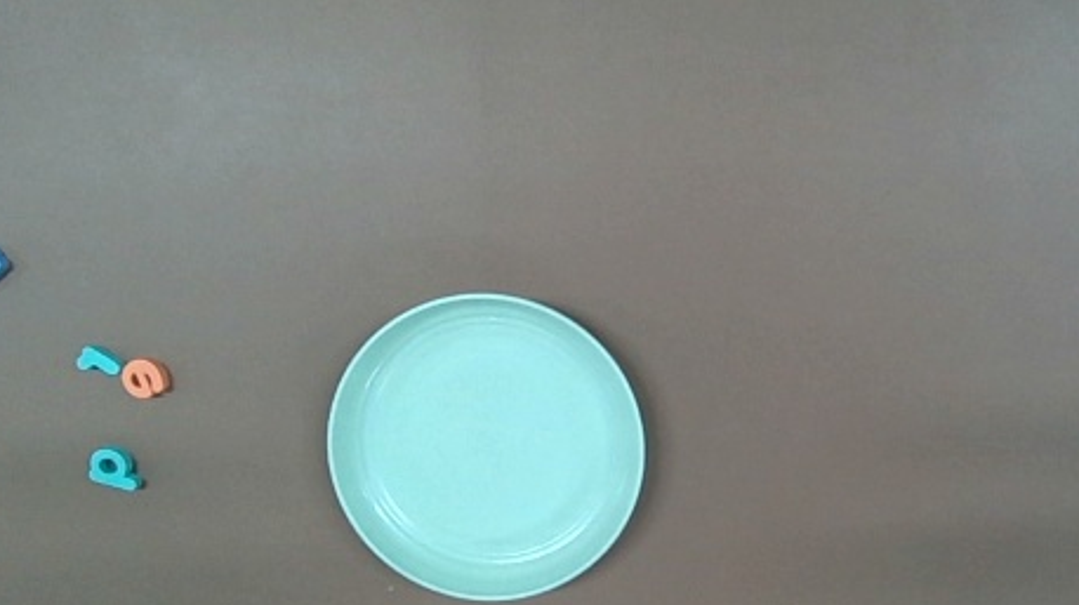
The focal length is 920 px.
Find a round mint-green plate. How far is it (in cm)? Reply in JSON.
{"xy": [488, 446], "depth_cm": 59.1}
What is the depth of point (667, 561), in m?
0.610
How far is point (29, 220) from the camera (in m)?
0.572
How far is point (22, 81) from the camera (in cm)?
55.6
